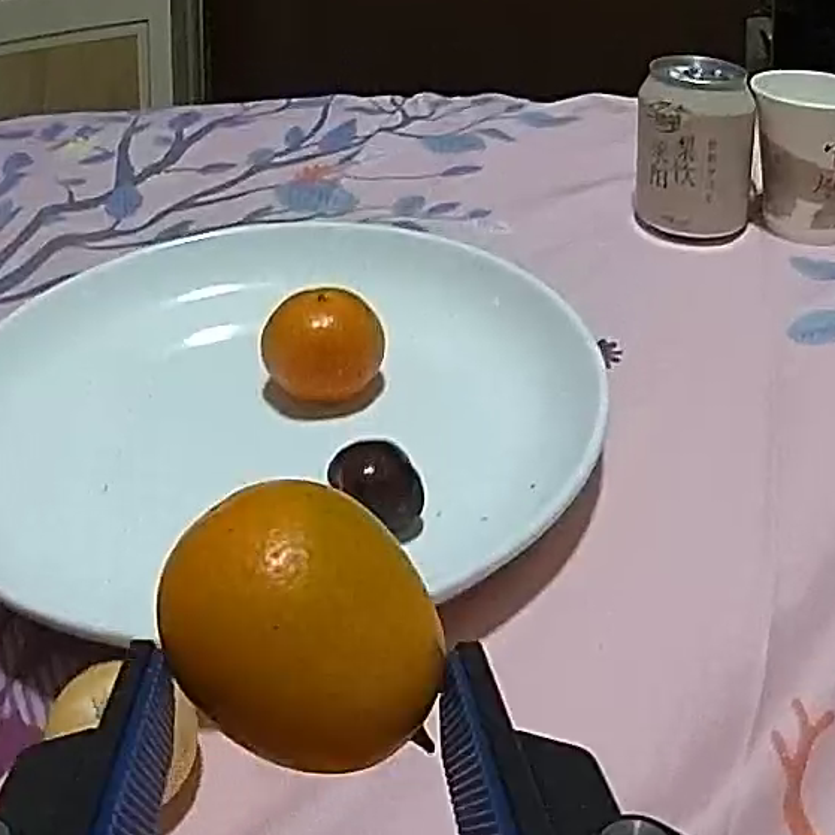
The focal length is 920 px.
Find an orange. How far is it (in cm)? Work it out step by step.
Position in the image: (302, 625)
Edges: (212, 508), (391, 753)
Apparent span = sqrt((391 - 212)**2 + (753 - 508)**2) = 303 px
Physical span ~ 3.9 cm
Depth = focal length * physical span / apparent span = 920 * 3.9 / 303 = 11.8 cm
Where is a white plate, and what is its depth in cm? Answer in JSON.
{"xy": [78, 450], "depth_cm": 35.9}
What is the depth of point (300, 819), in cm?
22.6
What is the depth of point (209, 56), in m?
1.397
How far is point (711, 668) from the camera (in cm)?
24.1
